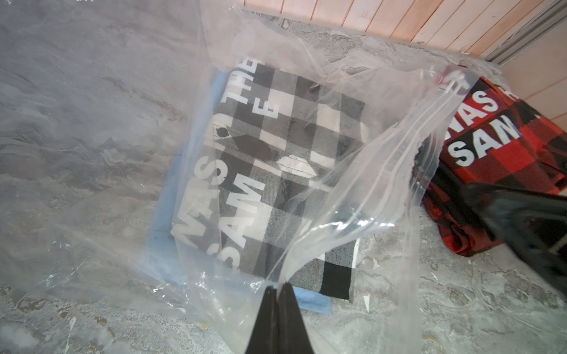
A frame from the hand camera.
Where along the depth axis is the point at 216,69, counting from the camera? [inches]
12.4 inches

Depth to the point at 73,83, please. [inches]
10.2 inches

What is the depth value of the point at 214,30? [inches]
13.4 inches

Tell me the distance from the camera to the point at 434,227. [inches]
12.8 inches

